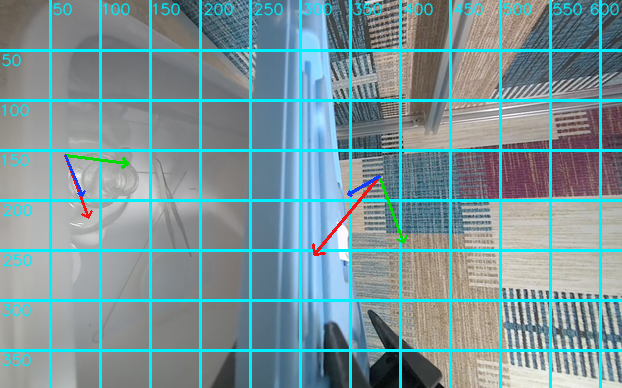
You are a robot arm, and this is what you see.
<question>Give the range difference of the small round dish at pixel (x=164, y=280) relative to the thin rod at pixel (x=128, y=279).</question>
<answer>1.7 in farther.</answer>
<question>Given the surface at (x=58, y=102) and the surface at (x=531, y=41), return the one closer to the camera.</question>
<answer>Should be the surface at (x=58, y=102).</answer>
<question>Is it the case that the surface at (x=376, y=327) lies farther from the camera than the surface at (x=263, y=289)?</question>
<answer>yes</answer>
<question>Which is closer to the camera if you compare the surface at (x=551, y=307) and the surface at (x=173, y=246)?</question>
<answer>Pretty sure it's the surface at (x=173, y=246).</answer>
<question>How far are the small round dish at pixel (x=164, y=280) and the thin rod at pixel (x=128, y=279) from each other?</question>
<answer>It's about 1.9 in.</answer>
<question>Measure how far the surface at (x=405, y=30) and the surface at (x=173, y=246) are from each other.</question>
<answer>Looks like 19.5 in.</answer>
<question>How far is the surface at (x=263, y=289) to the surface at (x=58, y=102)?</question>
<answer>Around 3.7 in, point to point.</answer>
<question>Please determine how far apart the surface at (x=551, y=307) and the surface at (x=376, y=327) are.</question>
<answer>Roughly 24.5 in in a straight line.</answer>
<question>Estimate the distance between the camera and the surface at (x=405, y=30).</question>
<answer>Its depth is about 18.5 in.</answer>
